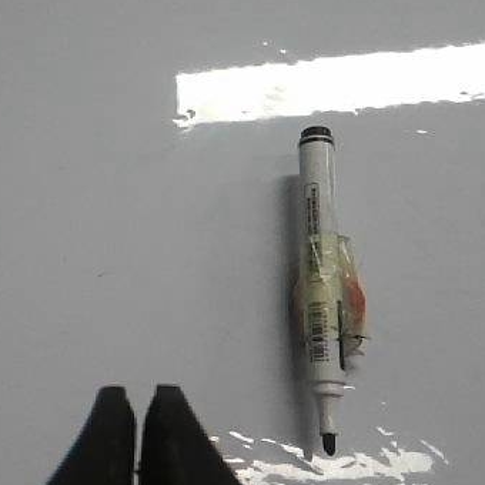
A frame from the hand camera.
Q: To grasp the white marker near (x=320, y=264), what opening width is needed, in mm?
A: About 16 millimetres.
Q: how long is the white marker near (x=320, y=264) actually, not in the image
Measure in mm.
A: About 133 millimetres.
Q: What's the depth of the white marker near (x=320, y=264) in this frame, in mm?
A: About 285 millimetres.
